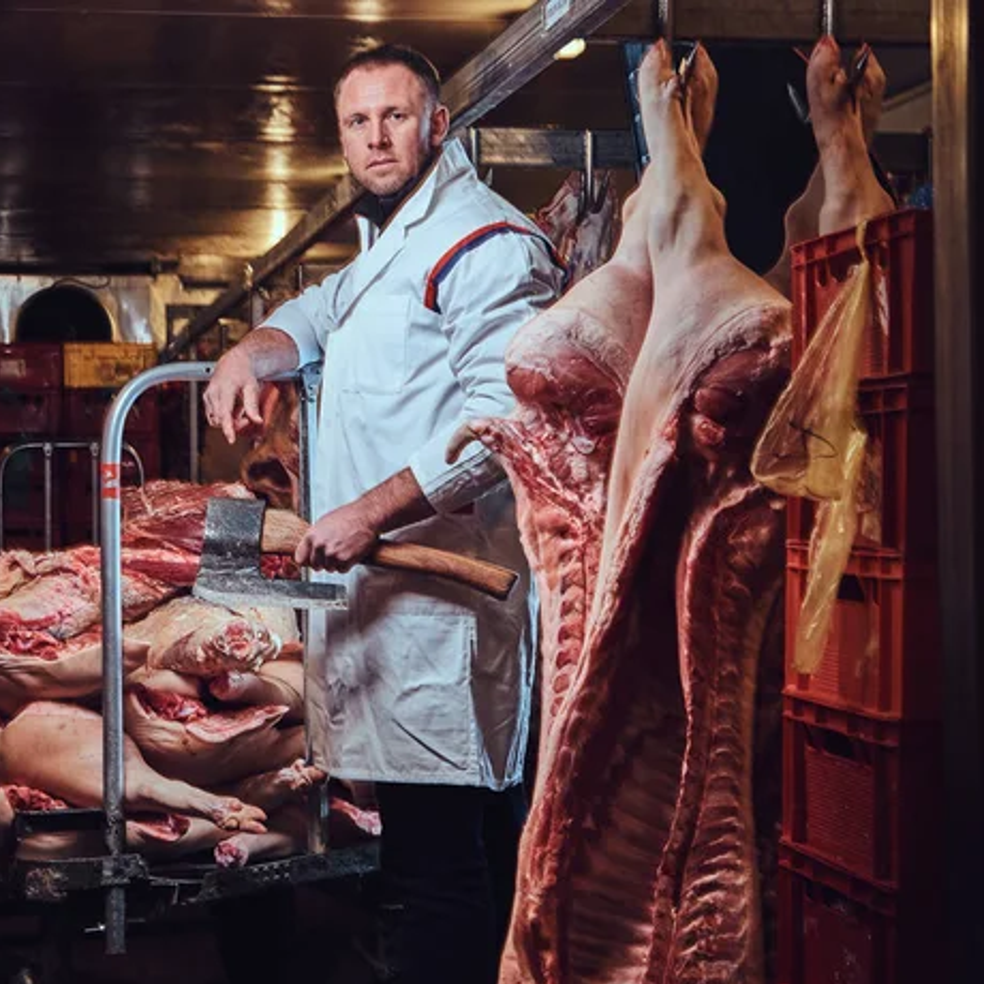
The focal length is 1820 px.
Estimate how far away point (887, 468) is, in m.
2.482
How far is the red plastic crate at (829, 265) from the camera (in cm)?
250.0
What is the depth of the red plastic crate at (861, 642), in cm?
251.0
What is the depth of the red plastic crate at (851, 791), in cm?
251.4
